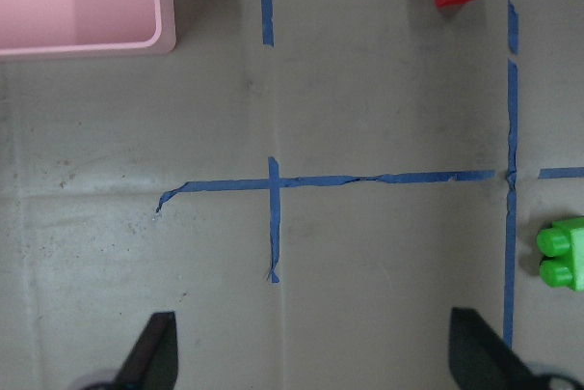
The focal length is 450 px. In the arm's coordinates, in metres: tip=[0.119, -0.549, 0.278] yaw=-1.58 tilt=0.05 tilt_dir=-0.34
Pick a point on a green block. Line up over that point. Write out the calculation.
Green block: pixel (559, 242)
Where the gripper would land: (286, 203)
Offset right in the picture ≈ 0.262 m
Offset up in the picture ≈ -0.041 m
Picture right, in the arm's axes = (cos(yaw), sin(yaw)) = (cos(-1.58), sin(-1.58)) = (-0.009, -1.000)
Picture up, in the arm's axes = (-sin(yaw), cos(yaw)) = (1.000, -0.009)
Move = offset right × picture right + offset up × picture up = 0.262 × (-0.009, -1.000) + (-0.041) × (1.000, -0.009) = (-0.043, -0.262) m
New position = tip + move = (0.119, -0.549) + (-0.043, -0.262) = (0.076, -0.811) m
Distance to move = √((-0.043)² + (-0.262)²) = 0.266 m
Lined up before the move (within 0.02 m)? 0.266 ≥ 0.02, so no
